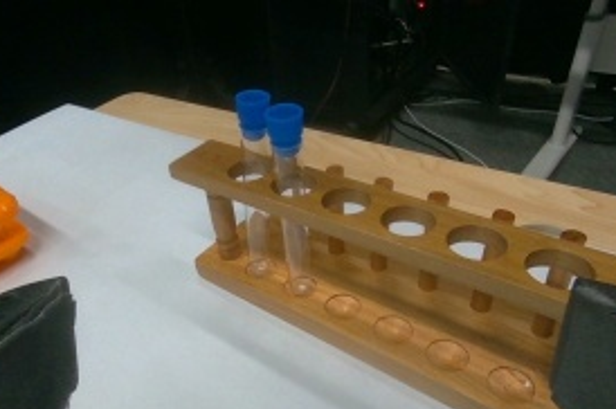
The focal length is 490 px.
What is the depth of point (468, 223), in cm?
20.0
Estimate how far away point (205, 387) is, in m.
0.260
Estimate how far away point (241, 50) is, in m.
1.544
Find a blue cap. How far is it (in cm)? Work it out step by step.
Pixel: (284, 115)
Edges: (284, 104), (284, 153)
Span in the image = 153 − 104 = 49 px
Actual span ≈ 2.2 cm
Depth = focal length × actual span / span in the image = 490 × 2.2 / 49 = 22.0 cm
